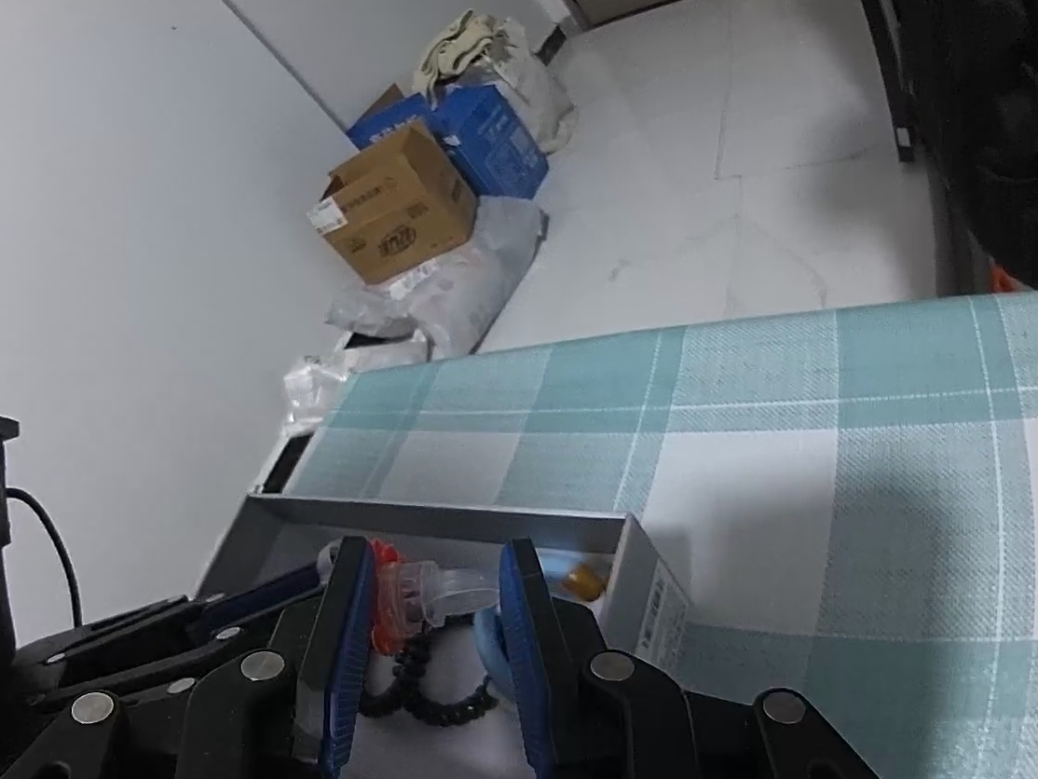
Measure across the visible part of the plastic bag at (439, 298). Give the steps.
Real size ≈ 39.1 cm
Edges: (383, 337), (543, 229)
Size in pixels = √((543 − 383)² + (337 − 229)²) = 193 px
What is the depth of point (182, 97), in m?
0.924
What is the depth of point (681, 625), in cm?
15.6
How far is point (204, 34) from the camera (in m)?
0.942
